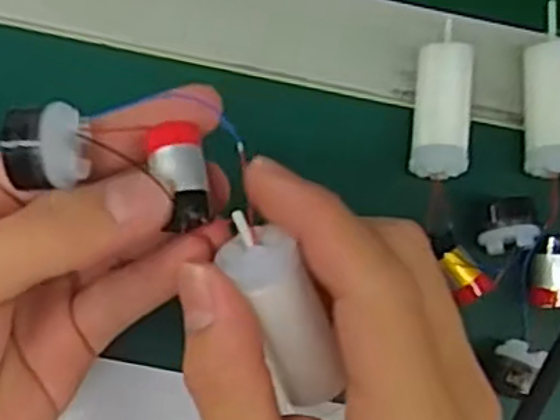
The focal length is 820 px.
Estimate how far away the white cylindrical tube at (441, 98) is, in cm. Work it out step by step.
Edge pixels: (448, 16), (439, 180)
Real span ~ 6.3 cm
Span in pixels = sqrt((448 - 439)**2 + (180 - 16)**2) = 164 px
Depth = focal length * real span / span in pixels = 820 * 6.3 / 164 = 31.5 cm
